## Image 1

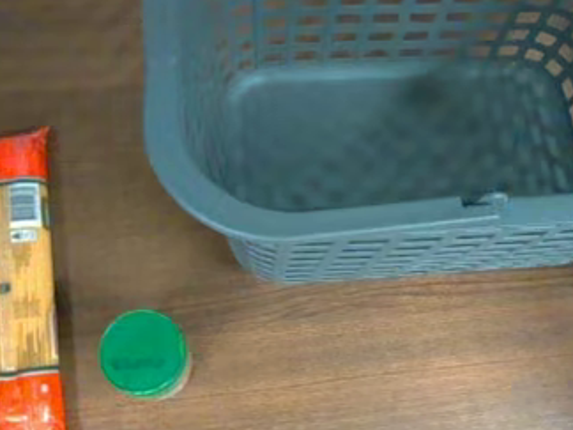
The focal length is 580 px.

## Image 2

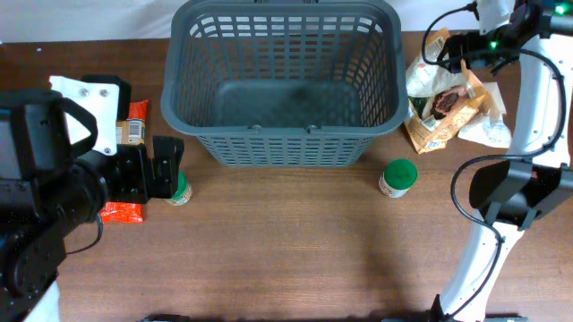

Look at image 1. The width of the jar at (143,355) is 7.0 cm.
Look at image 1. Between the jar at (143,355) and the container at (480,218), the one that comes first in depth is the container.
